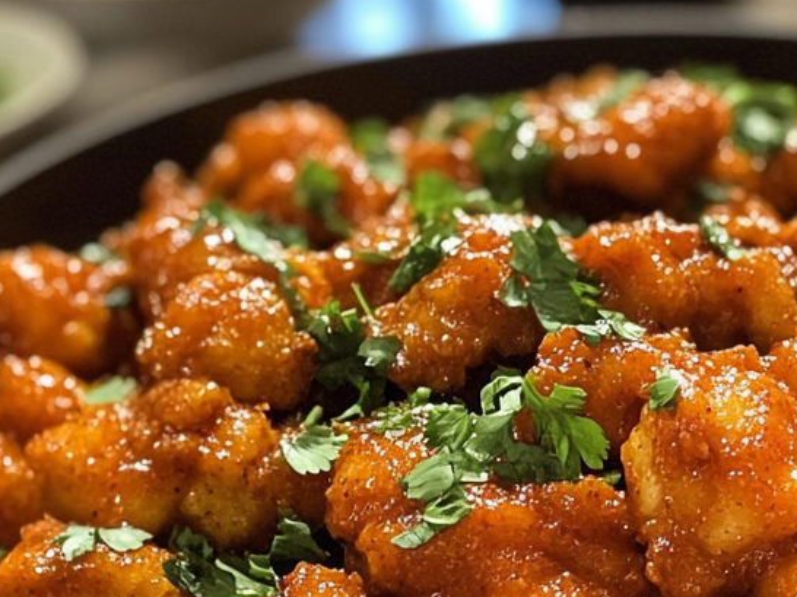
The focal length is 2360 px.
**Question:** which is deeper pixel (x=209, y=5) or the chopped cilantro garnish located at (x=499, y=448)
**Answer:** Pixel (x=209, y=5).

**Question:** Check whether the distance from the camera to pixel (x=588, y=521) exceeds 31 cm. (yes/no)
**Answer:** Yes.

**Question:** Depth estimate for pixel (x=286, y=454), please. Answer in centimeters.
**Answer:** 49.1 cm.

